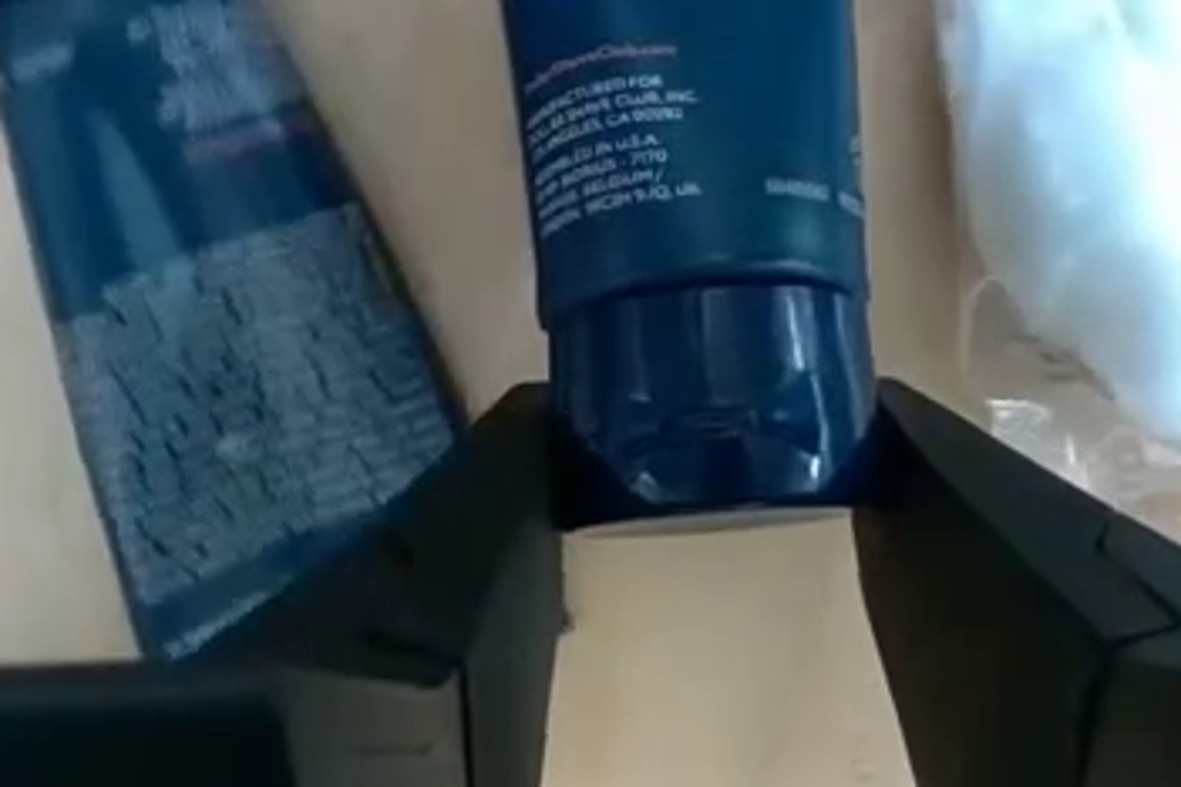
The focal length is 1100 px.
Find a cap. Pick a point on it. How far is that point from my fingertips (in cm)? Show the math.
Where the fingertips would meet: at (732, 447), depth ≈ 10.9 cm
Cap: at (698, 385), depth ≈ 8.5 cm
Forward = object depth - fingertip depth = 8.5 - 10.9 = -2.4 cm
Right of the fingertips ≈ -0.5 cm
Down from the fingertips ≈ -0.9 cm
Total distance = √(forward² + right² + down²) = √((-2.4)² + (-0.5)² + (-0.9)²) = 2.6 cm
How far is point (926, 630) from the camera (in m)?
0.090
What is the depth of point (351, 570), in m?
0.069
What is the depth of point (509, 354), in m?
0.129
